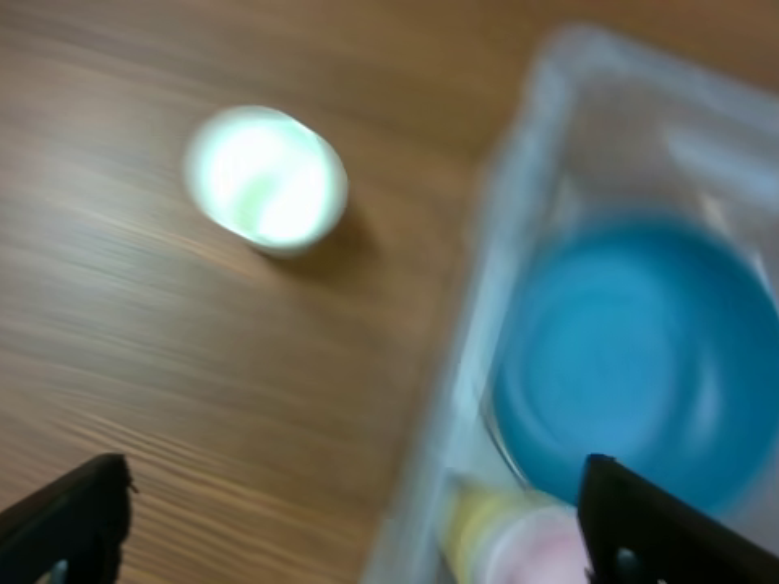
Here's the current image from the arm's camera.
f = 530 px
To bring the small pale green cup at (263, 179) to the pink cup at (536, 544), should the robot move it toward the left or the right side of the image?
right
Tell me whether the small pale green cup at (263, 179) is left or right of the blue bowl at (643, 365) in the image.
left
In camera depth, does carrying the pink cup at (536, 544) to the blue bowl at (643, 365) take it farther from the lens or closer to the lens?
farther
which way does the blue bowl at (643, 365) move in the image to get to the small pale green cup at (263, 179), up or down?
up
